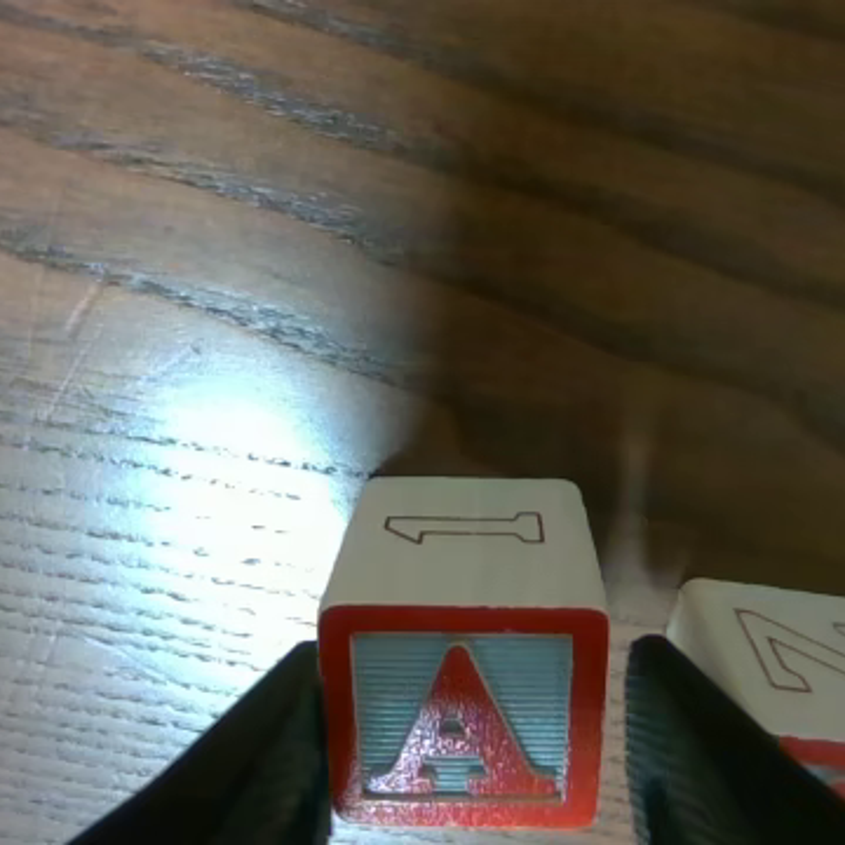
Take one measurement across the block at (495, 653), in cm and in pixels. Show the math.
Actual span ≈ 2.9 cm
Opposite edges: (320, 653), (606, 653)
Span in the image = 606 - 320 = 286 px
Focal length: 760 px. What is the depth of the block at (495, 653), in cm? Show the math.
Depth = focal length · actual span / span in the image = 760 · 2.9 / 286 = 7.7 cm
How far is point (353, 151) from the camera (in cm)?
9.2
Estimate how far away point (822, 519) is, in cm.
10.7
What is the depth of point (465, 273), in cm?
9.6
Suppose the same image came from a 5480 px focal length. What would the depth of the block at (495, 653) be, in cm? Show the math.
Depth = focal length · actual span / span in the image = 5480 · 2.9 / 286 = 55.6 cm
